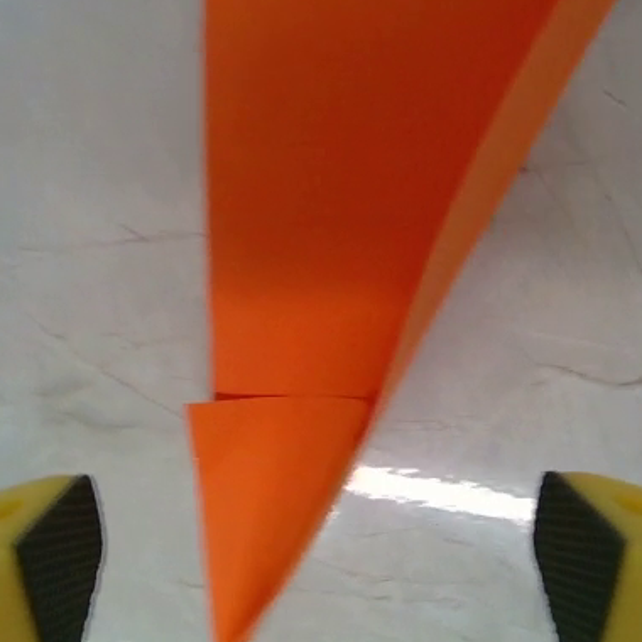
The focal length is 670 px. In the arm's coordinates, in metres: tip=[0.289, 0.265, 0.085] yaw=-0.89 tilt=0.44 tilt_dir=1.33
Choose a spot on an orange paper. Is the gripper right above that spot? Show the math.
Orange paper: pixel (391, 59)
Spot straight below the gripper: (394, 373)
Error right in the picture ≈ 0.000 m
Error up in the picture ≈ 0.072 m
Picture right, in the arm's axes = (cos(yaw), sin(yaw)) = (cos(-0.89), sin(-0.89)) = (0.629, -0.777)
Picture up, in the arm's axes = (-sin(yaw), cos(yaw)) = (0.777, 0.629)
Move = error right × picture right + error up × picture up = 0.000 × (0.629, -0.777) + 0.072 × (0.777, 0.629) = (0.056, 0.045) m
Goal = tip + move = (0.289, 0.265) + (0.056, 0.045) = (0.345, 0.310) m
Length of the move = √(0.056² + 0.045²) = 0.072 m
Lined up (within 0.02 m)? 0.072 ≥ 0.02, so no
